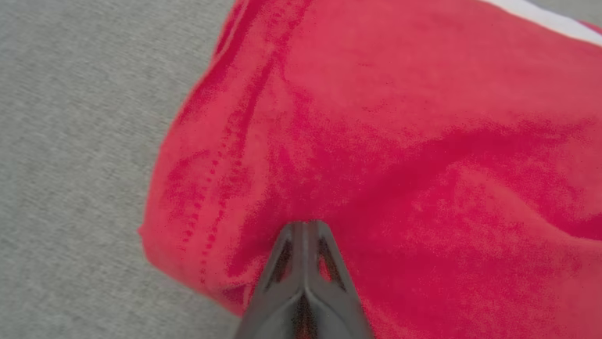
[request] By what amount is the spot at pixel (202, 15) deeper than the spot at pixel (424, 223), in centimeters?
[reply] 5.9
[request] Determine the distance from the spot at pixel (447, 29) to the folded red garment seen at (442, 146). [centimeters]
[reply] 5.1
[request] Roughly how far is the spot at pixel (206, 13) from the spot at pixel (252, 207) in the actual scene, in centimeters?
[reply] 11.0
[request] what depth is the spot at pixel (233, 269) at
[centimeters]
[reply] 10.7
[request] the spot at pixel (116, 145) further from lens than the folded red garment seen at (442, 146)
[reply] yes
